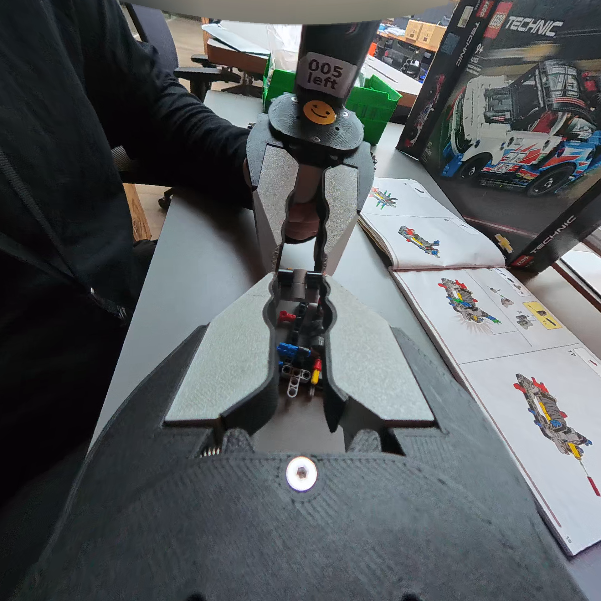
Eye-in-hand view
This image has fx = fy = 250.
Query: Give the depth of the point at (132, 48) relative to the camera. (in cm) Number only.
Result: 28.7
Query: Give the depth of the point at (146, 392) relative to the camera. (in cm) Number only.
Result: 7.0
Query: Give the depth of the point at (490, 413) relative to the camera. (in cm) Number only.
Result: 21.8
